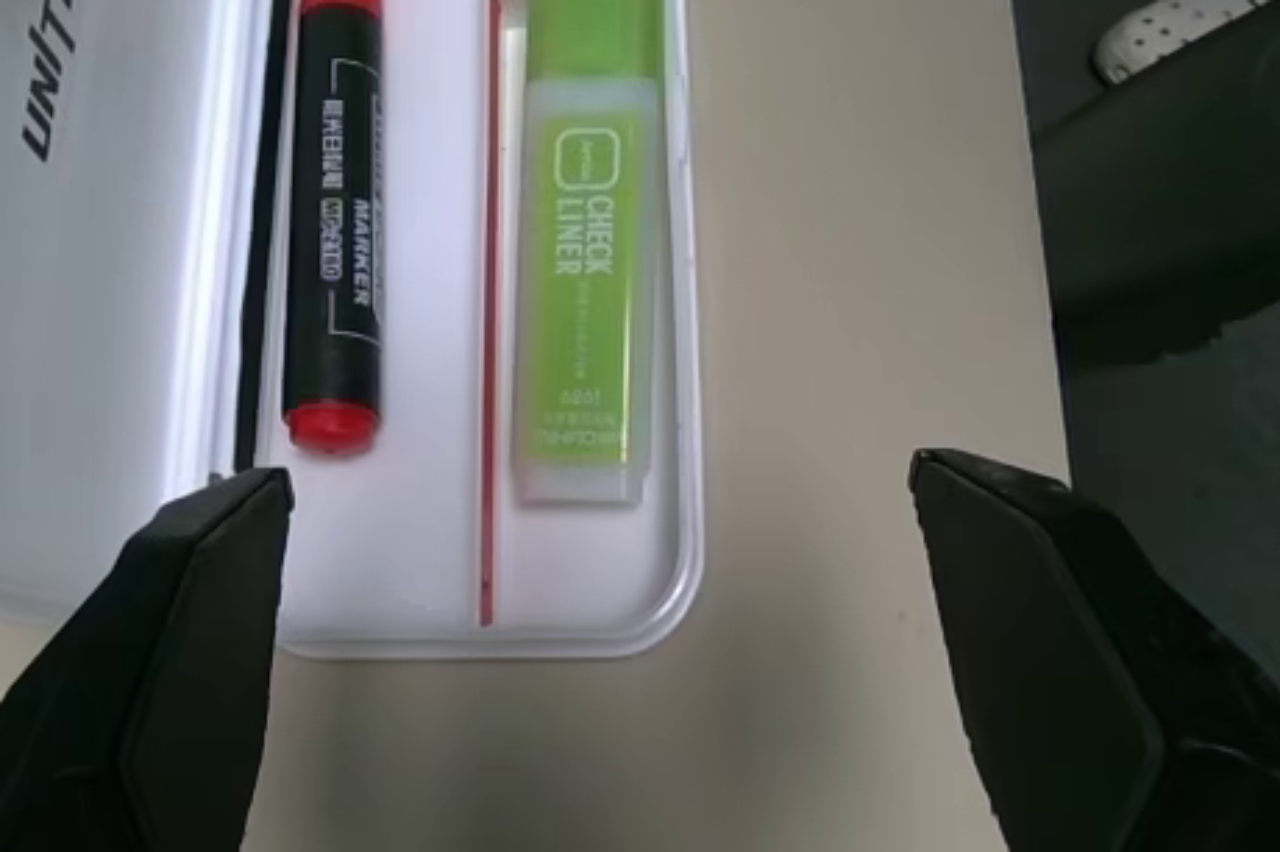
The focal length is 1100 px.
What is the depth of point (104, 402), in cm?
18.4
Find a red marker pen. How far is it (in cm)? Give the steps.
Location: (332, 285)
Opposite edges: (292, 173), (378, 175)
Apparent size = √((378 - 292)² + (175 - 173)²) = 86 px
True size ≈ 1.7 cm
Distance = focal length · true size / apparent size = 1100 · 1.7 / 86 = 21.7 cm
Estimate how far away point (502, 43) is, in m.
0.23
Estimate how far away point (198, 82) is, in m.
0.22
